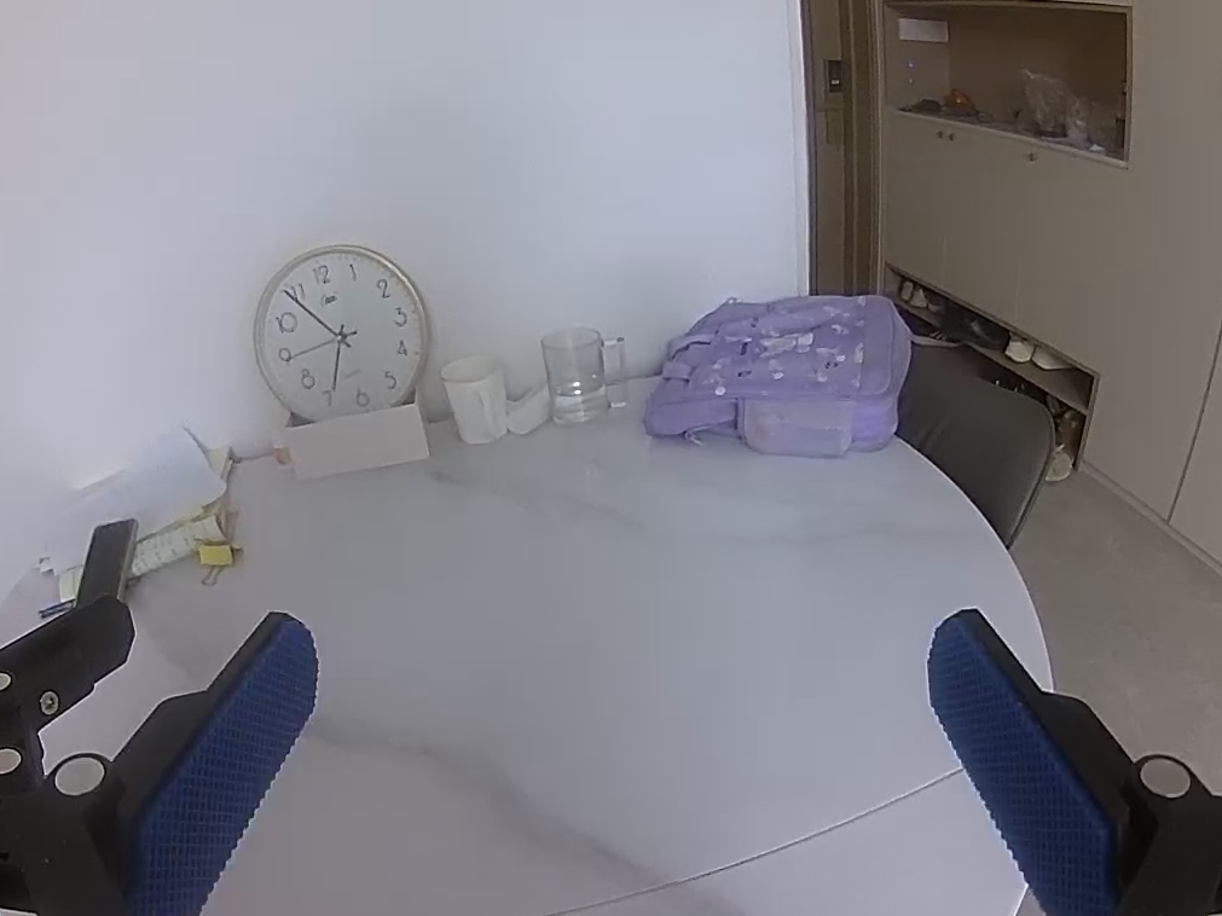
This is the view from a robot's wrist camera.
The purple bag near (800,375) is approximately 32.7 cm in width.
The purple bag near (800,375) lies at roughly 93.0 cm from the camera.
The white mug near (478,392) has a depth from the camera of 99.1 cm.
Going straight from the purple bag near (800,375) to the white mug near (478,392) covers 42.4 cm.
